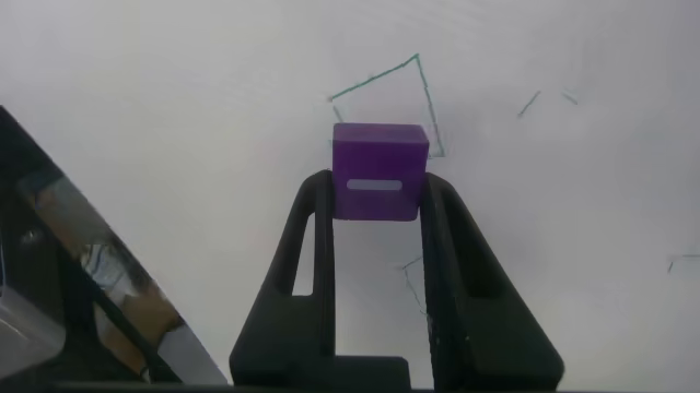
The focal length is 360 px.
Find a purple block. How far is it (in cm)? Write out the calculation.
Location: (380, 151)
Edges: (378, 219), (381, 124)
Span in the image = √((381 - 378)² + (219 - 124)²) = 95 px
Actual span ≈ 3.2 cm
Distance = focal length · actual span / span in the image = 360 · 3.2 / 95 = 12.1 cm
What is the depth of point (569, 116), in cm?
17.2
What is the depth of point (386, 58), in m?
0.161
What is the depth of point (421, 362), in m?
0.276
